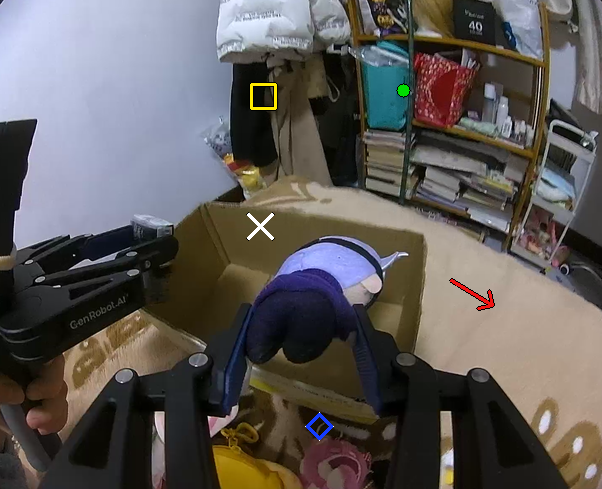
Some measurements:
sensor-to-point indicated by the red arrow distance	254 millimetres.
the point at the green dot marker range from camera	706 millimetres.
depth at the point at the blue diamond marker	198 millimetres.
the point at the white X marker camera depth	272 millimetres.
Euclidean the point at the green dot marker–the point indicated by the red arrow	752 millimetres.
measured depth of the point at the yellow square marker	854 millimetres.
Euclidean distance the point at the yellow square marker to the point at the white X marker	801 millimetres.
